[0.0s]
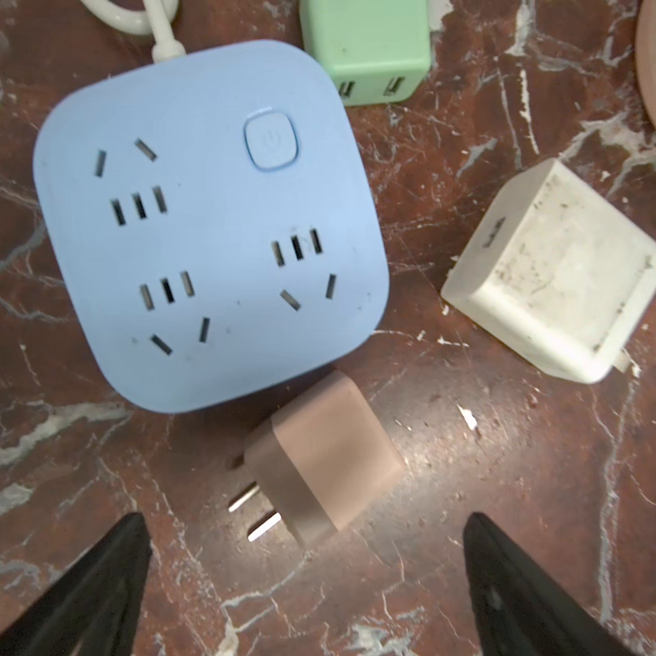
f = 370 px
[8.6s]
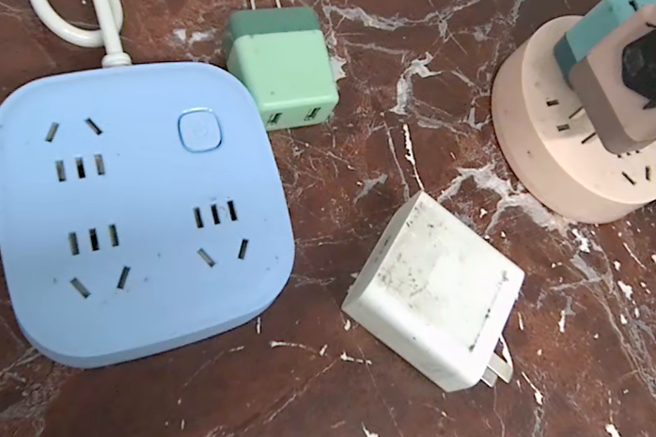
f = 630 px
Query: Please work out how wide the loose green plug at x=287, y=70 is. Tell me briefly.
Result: Edge to edge, the loose green plug at x=287, y=70 spans 1.7 in.
